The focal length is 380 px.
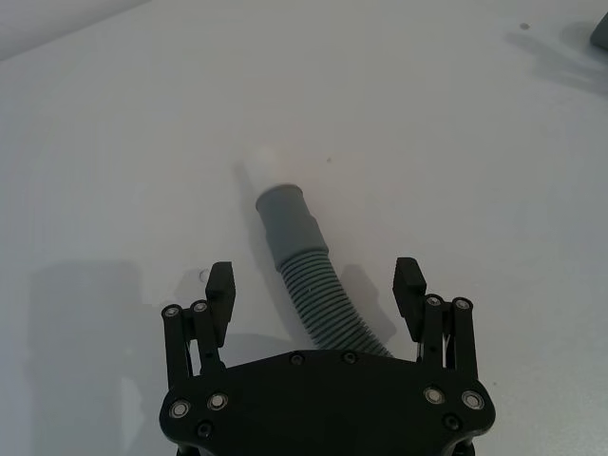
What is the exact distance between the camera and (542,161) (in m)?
0.22

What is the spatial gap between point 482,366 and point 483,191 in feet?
0.32

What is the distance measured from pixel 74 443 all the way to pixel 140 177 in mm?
135

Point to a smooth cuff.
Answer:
[287,221]

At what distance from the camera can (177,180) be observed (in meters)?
0.21

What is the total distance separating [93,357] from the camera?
0.591 feet

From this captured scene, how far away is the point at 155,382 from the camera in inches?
7.00

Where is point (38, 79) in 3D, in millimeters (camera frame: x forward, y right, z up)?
(244, -174, 99)

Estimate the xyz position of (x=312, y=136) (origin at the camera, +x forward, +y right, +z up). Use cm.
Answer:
(22.6, 0.5, 5.6)

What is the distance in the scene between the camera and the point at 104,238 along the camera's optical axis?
0.20m

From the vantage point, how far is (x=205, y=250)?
0.20 m

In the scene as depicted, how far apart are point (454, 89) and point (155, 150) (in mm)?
192

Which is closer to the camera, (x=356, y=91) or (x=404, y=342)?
(x=404, y=342)

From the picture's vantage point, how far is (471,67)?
248mm

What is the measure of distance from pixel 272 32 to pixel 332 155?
0.11 m

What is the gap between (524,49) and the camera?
0.26 metres

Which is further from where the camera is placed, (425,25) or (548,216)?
(425,25)
